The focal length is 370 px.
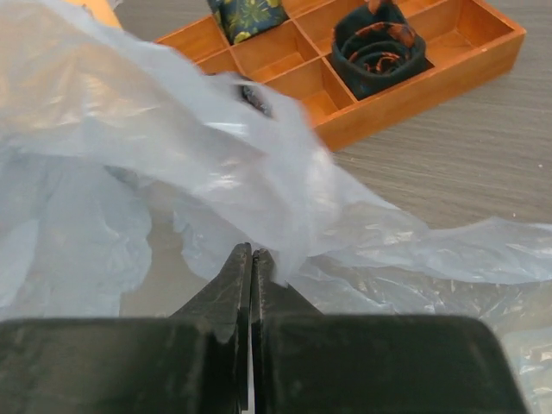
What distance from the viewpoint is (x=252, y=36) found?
1.472 feet

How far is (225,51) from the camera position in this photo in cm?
45.1

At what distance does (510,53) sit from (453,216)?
7.23 inches

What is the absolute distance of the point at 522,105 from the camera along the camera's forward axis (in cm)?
37.8

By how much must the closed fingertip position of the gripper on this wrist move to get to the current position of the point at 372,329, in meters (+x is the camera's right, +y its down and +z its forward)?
(0.018, -0.009, -0.115)

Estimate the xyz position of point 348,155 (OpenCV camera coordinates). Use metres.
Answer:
(0.074, -0.053, 0.391)

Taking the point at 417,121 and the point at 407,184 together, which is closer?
the point at 407,184

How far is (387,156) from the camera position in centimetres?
38.1

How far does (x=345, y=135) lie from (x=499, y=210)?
15.5 cm

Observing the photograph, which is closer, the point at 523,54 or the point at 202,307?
the point at 202,307

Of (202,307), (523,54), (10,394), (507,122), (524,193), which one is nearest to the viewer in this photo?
(10,394)

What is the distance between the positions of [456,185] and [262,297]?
311 mm

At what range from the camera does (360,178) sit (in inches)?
14.80

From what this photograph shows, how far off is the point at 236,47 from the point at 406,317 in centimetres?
46.8

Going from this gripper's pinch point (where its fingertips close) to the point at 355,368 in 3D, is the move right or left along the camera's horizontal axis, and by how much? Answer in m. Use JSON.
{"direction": "right", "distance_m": 0.016}

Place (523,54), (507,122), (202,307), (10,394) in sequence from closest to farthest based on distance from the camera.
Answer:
(10,394) < (202,307) < (507,122) < (523,54)

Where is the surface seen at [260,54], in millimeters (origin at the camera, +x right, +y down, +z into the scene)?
(-19, -192, 471)

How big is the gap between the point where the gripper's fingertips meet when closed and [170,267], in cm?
23.9

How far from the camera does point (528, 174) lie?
34.0cm

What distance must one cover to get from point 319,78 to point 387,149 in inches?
4.60

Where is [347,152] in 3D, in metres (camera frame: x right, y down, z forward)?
(0.074, -0.057, 0.394)

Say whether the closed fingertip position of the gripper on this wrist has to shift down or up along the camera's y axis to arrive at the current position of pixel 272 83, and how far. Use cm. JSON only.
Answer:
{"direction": "up", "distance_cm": 15.6}

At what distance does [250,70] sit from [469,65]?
249 millimetres

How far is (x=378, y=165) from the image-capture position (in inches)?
14.87

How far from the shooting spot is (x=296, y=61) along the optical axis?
18.71 inches

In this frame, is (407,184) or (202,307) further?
(407,184)

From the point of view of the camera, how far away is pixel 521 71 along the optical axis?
1.312ft
